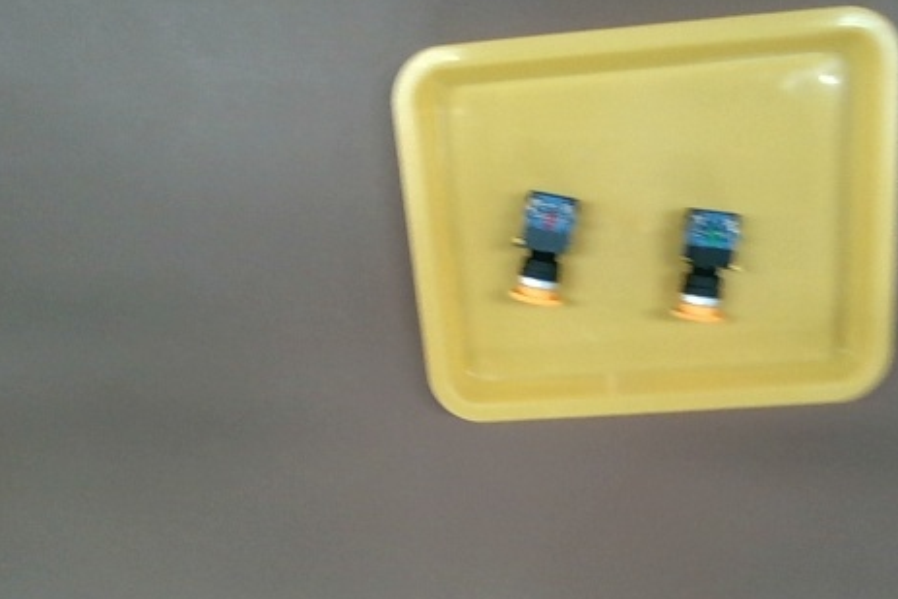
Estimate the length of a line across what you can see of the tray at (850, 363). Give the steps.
True span: about 26.6 cm
Edges: (644, 26), (670, 411)
Apparent span = sqrt((670 - 644)^2 + (411 - 26)^2) = 386 px
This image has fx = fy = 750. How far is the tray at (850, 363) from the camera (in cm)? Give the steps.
Depth = focal length * true span / apparent span = 750 * 26.6 / 386 = 51.7 cm
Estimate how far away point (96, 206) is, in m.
0.566
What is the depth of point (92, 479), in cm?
63.1
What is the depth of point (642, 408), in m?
0.559
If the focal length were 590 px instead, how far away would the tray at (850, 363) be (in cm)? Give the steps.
Depth = focal length * true span / apparent span = 590 * 26.6 / 386 = 40.7 cm
